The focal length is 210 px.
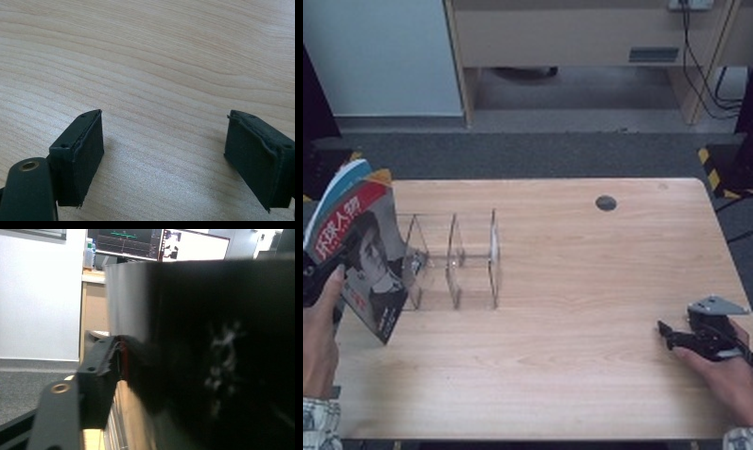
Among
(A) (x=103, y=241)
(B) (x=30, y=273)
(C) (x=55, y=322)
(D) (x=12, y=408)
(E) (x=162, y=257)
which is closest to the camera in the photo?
(D) (x=12, y=408)

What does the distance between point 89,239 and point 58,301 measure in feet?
1.459

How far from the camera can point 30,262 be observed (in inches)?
47.86

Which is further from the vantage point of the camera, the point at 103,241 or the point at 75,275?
the point at 103,241

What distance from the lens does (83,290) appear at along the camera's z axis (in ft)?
4.427

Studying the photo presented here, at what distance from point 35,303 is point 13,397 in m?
0.596

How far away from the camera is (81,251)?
125.9 cm

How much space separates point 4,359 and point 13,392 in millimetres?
320

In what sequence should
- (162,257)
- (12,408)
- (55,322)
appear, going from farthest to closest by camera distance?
(162,257) → (55,322) → (12,408)

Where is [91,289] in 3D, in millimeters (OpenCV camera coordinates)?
(-373, -341, 1368)

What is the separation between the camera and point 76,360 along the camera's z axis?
1.518 meters

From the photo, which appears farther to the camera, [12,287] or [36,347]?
[36,347]

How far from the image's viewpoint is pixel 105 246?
5.327 feet

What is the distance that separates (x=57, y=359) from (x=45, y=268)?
63.3cm

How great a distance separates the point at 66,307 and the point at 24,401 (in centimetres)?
63.0

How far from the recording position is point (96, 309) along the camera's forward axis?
143.4cm

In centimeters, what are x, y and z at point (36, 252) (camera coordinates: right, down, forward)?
(-66.7, -52.5, 120.3)

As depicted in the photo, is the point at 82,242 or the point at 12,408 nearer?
the point at 12,408

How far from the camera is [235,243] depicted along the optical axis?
1.978 metres

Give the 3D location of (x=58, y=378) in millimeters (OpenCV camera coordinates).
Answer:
(-618, 271, 1398)

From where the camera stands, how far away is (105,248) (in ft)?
5.341

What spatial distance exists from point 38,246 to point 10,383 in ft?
2.852

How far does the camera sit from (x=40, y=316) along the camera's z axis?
135.0 centimetres
